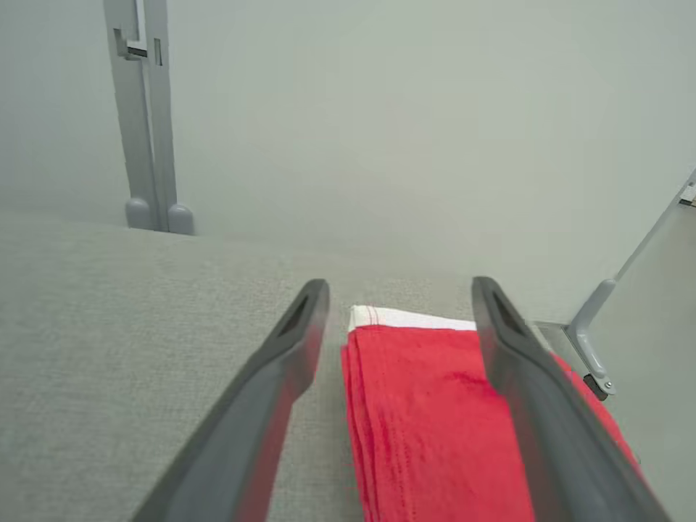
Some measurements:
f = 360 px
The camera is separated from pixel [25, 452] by 20.4 centimeters.
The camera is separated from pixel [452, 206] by 62.8 centimeters.
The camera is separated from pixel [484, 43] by 45.7 centimeters.
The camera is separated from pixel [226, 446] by 6.3 centimeters.
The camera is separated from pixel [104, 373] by 25.0 centimeters.
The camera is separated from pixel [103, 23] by 50.4 centimeters.
